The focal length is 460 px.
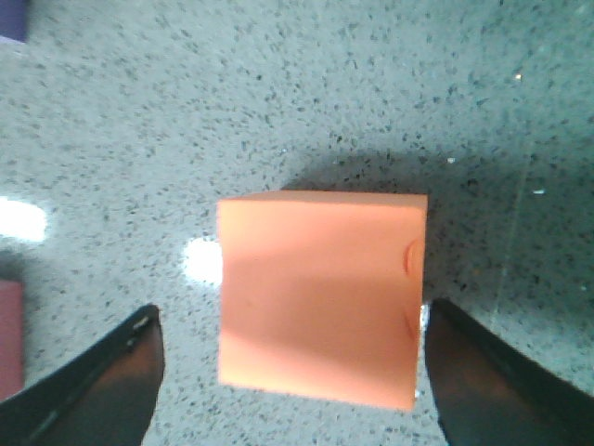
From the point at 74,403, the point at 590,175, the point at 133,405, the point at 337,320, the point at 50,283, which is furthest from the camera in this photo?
the point at 50,283

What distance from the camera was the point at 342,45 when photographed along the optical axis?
0.601ft

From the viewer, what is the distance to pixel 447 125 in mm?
176

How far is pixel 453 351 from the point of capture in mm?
100

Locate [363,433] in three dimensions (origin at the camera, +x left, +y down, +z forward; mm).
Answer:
(-30, 95, 198)

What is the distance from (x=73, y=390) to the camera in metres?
0.077

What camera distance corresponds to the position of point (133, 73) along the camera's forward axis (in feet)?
0.683

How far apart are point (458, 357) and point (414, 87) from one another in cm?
11.3

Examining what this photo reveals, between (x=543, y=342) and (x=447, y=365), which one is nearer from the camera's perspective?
(x=447, y=365)

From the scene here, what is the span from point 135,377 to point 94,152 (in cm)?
15.0

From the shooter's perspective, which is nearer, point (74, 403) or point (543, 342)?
point (74, 403)

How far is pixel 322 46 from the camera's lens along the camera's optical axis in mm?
185

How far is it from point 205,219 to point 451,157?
0.108 metres

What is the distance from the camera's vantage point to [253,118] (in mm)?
196

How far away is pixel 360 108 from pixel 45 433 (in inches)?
6.02

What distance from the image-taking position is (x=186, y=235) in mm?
210

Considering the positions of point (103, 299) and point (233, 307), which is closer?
point (233, 307)

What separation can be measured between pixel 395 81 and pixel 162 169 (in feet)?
0.357

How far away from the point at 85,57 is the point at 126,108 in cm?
3.1

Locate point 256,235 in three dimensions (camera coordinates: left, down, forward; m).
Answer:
(0.011, 0.007, 0.137)

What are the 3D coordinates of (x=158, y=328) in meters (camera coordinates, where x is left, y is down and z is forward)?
(0.033, 0.028, 0.111)

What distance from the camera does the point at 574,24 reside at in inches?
6.38

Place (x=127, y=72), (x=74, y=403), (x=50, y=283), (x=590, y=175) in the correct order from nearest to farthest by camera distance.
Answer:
(x=74, y=403)
(x=590, y=175)
(x=127, y=72)
(x=50, y=283)
